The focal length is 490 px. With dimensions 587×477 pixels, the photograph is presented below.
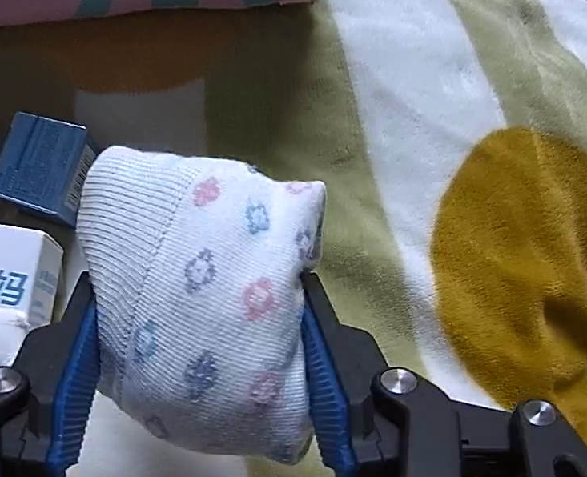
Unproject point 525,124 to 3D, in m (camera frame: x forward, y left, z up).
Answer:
(0.214, -0.113, 0.049)

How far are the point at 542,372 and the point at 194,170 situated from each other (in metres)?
0.17

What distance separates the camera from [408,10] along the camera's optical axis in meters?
0.25

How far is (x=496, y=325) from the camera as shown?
0.19m

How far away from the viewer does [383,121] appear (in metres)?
0.22

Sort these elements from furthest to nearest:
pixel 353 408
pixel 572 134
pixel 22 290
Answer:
pixel 572 134
pixel 22 290
pixel 353 408

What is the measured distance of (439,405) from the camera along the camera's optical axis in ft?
0.26

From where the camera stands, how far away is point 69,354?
0.08 meters

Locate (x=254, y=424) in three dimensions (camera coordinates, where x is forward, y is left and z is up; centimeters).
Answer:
(9.5, 0.7, -3.8)

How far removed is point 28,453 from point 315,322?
6.1 centimetres

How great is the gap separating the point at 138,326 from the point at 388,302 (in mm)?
118

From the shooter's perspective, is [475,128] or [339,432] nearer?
[339,432]

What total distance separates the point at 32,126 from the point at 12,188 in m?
0.03

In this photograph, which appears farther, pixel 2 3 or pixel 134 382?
pixel 2 3

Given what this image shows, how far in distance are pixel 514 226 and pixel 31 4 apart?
25.5 cm

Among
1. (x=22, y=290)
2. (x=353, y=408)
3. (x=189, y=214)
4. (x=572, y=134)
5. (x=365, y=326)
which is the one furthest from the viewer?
(x=572, y=134)

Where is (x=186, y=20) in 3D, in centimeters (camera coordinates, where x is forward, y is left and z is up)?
(23.4, 5.3, 11.3)

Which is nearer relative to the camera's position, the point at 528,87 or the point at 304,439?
the point at 304,439

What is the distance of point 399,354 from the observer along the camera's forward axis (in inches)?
7.34

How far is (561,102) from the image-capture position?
0.22 meters

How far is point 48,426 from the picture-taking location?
0.07 metres

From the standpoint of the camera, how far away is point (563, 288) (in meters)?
0.19
